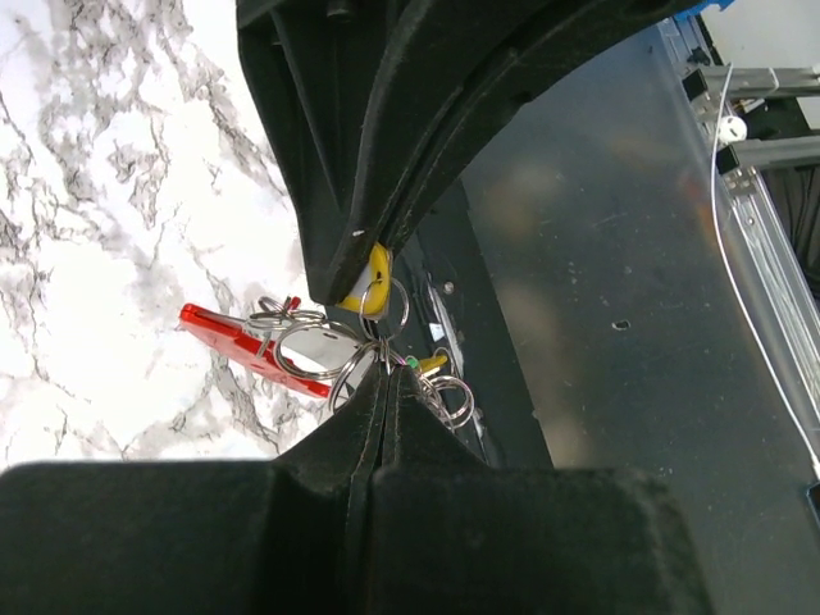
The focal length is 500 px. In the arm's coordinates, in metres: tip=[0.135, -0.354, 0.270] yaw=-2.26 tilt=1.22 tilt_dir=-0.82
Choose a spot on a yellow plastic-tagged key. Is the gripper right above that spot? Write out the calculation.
Yellow plastic-tagged key: pixel (374, 278)
Spot straight below the gripper: (291, 438)
Offset right in the picture ~ -0.010 m, after correcting for the viewing angle (in raw pixels, the point is right of the landing spot)
Offset up in the picture ~ 0.024 m
Picture right, in the arm's axes = (cos(yaw), sin(yaw)) = (cos(-2.26), sin(-2.26)) = (-0.636, -0.772)
Picture up, in the arm's axes = (-sin(yaw), cos(yaw)) = (0.772, -0.636)
Move = offset right * picture right + offset up * picture up = -0.010 * (-0.636, -0.772) + 0.024 * (0.772, -0.636) = (0.025, -0.008) m
Goal = tip + move = (0.135, -0.354) + (0.025, -0.008) = (0.160, -0.362) m
Length of the move = sqrt(0.025**2 + (-0.008)**2) = 0.026 m
Lined up (within 0.02 m)? 0.026 >= 0.02, so no
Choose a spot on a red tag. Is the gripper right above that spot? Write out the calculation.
Red tag: pixel (221, 332)
Spot straight below the gripper: (291, 438)
Offset right in the picture ~ -0.050 m
Offset up in the picture ~ 0.017 m
Picture right, in the arm's axes = (cos(yaw), sin(yaw)) = (cos(-2.26), sin(-2.26)) = (-0.636, -0.772)
Picture up, in the arm's axes = (-sin(yaw), cos(yaw)) = (0.772, -0.636)
Move = offset right * picture right + offset up * picture up = -0.050 * (-0.636, -0.772) + 0.017 * (0.772, -0.636) = (0.045, 0.028) m
Goal = tip + move = (0.135, -0.354) + (0.045, 0.028) = (0.180, -0.326) m
Length of the move = sqrt(0.045**2 + 0.028**2) = 0.053 m
Lined up (within 0.02 m)? 0.053 >= 0.02, so no
